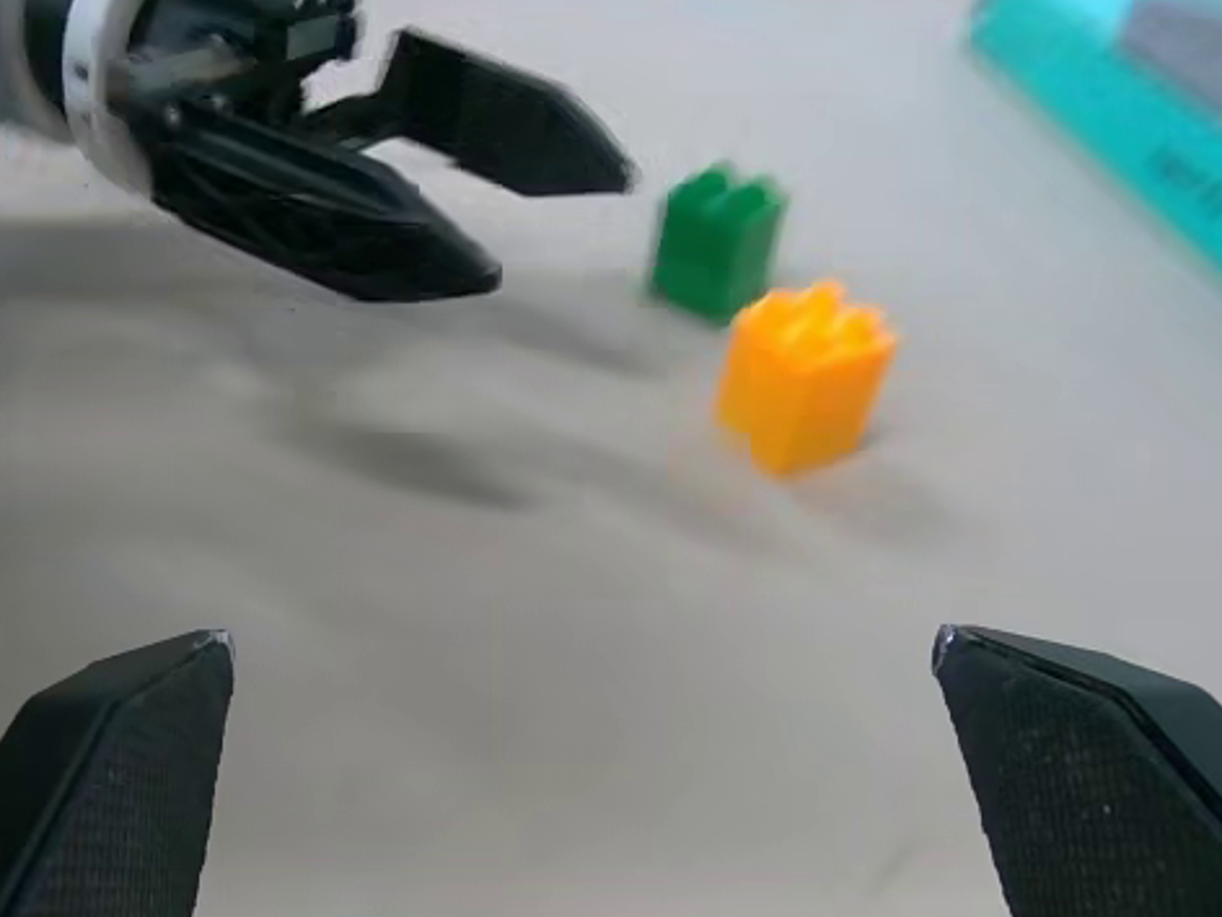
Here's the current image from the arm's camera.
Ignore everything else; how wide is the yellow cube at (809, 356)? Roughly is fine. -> About 0.04 m
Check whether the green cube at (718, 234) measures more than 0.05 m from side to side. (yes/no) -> No
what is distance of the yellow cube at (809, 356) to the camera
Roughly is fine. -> About 0.25 m
